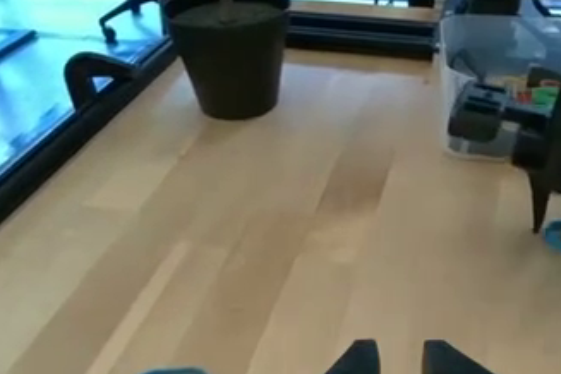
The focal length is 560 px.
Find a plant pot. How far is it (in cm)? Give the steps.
Pixel: (229, 40)
Endpoints: (226, 9), (226, 119)
Size in the image = 119 − 9 = 110 px
True size ≈ 10.1 cm
Distance from the camera = focal length × true size / size in the image = 560 × 10.1 / 110 = 51.4 cm
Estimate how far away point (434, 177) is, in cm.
48.6
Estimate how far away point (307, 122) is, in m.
0.558
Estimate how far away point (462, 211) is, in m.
0.451
